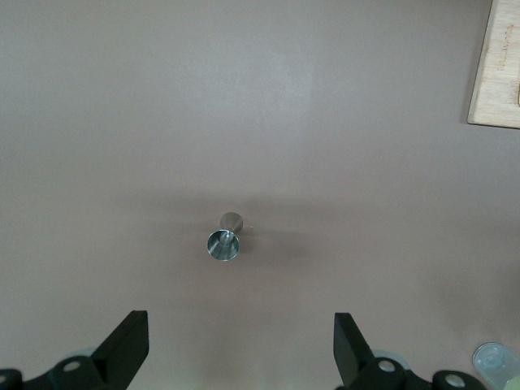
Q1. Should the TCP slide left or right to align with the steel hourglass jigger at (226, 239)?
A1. Left

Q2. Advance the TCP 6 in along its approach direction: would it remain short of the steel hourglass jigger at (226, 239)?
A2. Yes

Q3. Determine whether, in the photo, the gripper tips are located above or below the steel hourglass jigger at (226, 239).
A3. Below

